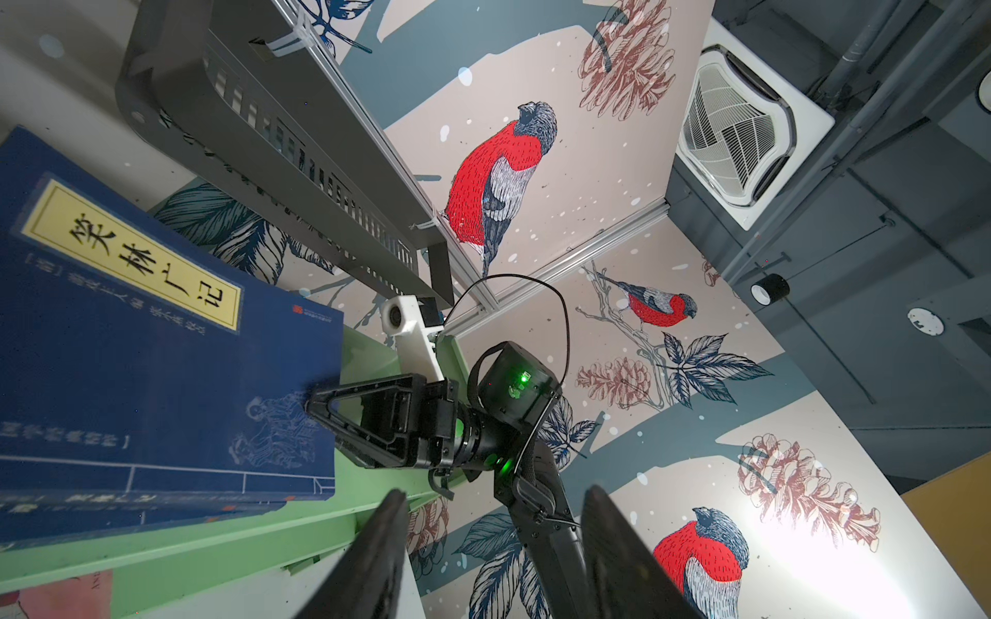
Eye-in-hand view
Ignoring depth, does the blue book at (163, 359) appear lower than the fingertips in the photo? No.
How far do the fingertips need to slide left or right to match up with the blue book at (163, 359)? Estimate: 6.3 in to the left.
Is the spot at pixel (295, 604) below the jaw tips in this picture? Yes.
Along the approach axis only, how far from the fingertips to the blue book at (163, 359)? Estimated 3.0 in.
